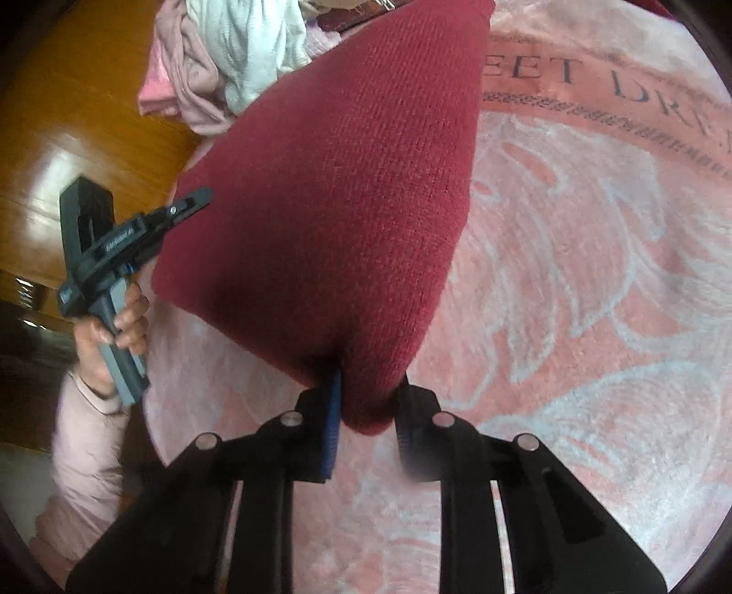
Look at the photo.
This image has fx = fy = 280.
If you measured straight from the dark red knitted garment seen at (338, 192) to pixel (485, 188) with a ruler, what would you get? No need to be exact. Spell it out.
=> Nine centimetres.
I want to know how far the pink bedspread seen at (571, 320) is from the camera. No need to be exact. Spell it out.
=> Ten centimetres.
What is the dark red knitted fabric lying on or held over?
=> The pink patterned bedspread
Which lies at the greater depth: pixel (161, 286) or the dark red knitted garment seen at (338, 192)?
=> Pixel (161, 286).
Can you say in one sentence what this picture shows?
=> My black gripper is holding the edge of a dark red knitted garment above a pink patterned bedspread, while a person's hand holds another gripper at the left.
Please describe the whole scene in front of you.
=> A dark red knitted garment is stretched out over a pink bedspread with pale swirling patterns and some printed lettering, and my black gripper jaws are at its lower end. On the left, a hand in a pale pink sleeve holds a grey and black gripper device close to the garment's other side. Pink and white clothes are piled near the top, with a shiny brown wooden surface beyond them.
